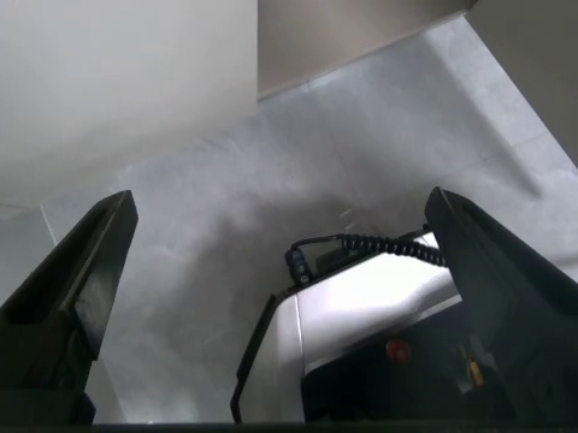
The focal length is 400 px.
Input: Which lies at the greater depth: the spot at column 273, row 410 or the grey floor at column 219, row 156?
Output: the grey floor at column 219, row 156
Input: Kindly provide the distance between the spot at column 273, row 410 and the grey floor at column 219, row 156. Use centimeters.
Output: 42.5 centimeters
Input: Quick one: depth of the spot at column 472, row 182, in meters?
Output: 0.729 meters
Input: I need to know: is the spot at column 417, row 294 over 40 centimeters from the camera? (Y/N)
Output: Y
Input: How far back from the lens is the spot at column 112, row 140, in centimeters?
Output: 46.7 centimeters
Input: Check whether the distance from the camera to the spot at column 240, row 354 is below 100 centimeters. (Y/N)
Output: Y
